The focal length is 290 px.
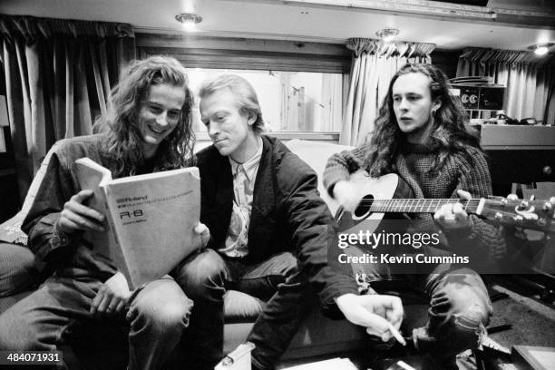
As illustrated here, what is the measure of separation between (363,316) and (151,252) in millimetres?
584

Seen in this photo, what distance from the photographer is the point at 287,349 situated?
1085mm

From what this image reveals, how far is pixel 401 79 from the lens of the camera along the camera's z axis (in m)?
1.35

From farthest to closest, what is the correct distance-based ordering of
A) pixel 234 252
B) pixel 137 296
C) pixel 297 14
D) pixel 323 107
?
pixel 323 107 > pixel 297 14 > pixel 234 252 > pixel 137 296

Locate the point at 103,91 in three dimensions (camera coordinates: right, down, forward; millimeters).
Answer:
(-1285, -694, 2182)

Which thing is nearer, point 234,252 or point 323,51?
point 234,252

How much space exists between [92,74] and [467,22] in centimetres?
269

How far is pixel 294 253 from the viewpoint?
3.74 ft

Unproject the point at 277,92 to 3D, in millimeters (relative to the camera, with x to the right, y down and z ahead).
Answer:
(-6, -1226, 3891)

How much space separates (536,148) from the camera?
75.9 inches

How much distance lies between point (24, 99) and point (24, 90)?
0.20 feet

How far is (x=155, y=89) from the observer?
1.06 m

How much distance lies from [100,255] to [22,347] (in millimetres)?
289

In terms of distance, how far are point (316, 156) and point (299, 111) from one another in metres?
2.37

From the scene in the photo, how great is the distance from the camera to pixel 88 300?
0.93 m

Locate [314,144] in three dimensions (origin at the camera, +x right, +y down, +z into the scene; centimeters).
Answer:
(24, -26, 192)

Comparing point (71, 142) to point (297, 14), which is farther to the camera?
point (297, 14)

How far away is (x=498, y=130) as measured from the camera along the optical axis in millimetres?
1931

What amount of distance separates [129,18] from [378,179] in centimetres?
194

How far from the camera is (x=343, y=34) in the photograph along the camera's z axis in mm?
2332

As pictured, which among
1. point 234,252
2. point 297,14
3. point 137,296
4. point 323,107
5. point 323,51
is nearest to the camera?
point 137,296

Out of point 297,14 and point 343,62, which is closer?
point 297,14

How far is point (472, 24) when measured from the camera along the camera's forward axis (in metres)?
2.08
